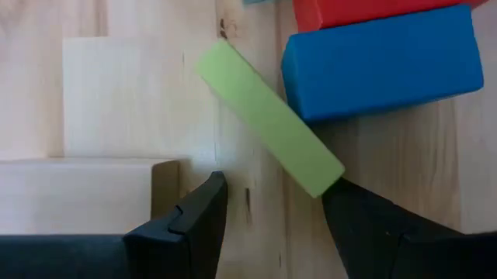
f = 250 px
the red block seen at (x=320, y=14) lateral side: right
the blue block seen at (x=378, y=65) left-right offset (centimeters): 2.9 right
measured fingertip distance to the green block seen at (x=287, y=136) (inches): 1.5
